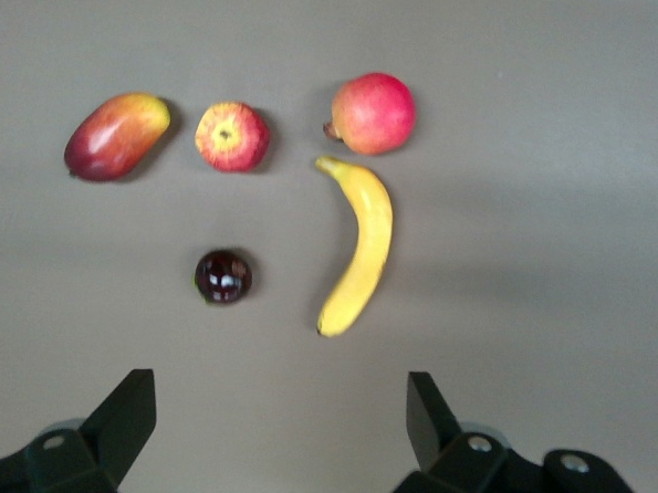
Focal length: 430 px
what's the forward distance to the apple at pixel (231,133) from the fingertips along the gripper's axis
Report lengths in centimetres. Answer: 24.7 centimetres
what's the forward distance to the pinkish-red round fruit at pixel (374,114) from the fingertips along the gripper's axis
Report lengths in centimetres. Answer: 22.9 centimetres
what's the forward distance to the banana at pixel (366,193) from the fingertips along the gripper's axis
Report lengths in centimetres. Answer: 27.1 centimetres
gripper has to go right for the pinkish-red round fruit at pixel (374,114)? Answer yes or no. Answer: yes
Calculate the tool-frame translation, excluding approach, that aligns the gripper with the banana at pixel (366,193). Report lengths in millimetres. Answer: right by 68 millimetres, then up by 77 millimetres
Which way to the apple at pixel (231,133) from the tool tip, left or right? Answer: left
